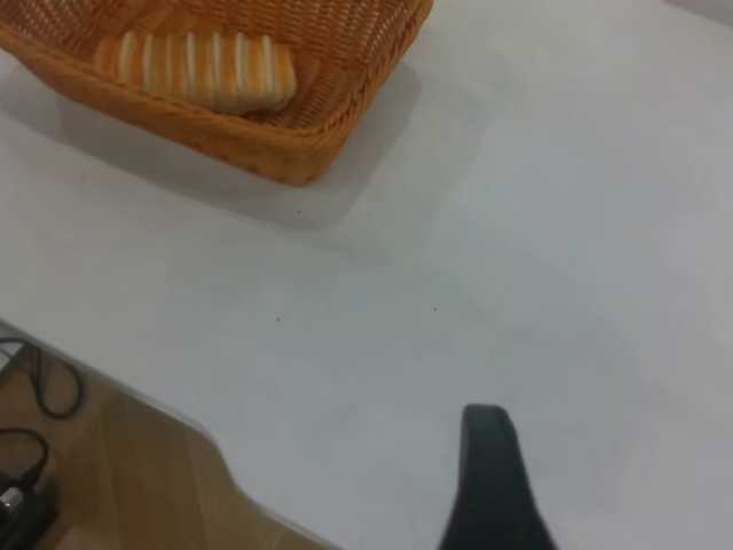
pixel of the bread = (x=195, y=69)
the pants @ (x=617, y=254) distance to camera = No pants visible
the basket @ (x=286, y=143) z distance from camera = 43 centimetres
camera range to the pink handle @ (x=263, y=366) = Pink handle not found
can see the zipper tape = No
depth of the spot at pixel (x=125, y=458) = 131 centimetres
